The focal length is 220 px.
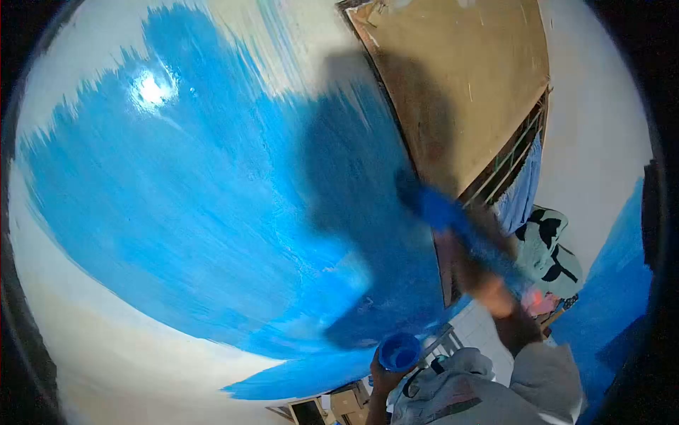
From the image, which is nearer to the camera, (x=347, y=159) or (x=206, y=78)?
(x=206, y=78)

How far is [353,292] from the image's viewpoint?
1.523 feet

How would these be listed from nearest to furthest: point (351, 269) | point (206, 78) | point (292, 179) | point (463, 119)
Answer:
1. point (206, 78)
2. point (292, 179)
3. point (463, 119)
4. point (351, 269)

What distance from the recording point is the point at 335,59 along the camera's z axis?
0.18 m

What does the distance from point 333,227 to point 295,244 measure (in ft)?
0.19

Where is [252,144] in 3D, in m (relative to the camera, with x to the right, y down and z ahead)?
(-0.074, -0.070, 0.199)

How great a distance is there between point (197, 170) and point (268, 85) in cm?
10.9

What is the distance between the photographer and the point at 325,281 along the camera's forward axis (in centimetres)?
38.7

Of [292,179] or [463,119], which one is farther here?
[463,119]

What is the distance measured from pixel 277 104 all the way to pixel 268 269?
22.8cm

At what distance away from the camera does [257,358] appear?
1.601 ft

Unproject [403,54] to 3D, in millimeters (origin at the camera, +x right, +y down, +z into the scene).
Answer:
(90, -191, 196)

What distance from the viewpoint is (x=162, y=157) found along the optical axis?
0.16 meters

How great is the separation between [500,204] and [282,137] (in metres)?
0.73

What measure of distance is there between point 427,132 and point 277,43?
0.23 m

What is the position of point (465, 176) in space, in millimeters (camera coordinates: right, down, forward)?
(286, -79, 380)

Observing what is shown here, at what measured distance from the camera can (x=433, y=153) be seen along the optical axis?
30.6 centimetres

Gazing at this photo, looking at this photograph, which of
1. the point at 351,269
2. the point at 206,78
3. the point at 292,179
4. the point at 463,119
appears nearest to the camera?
the point at 206,78

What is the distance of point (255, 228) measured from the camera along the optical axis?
0.26 m

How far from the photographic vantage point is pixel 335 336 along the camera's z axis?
23.63 inches

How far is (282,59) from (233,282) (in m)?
0.29

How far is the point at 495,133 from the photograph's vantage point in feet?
1.15
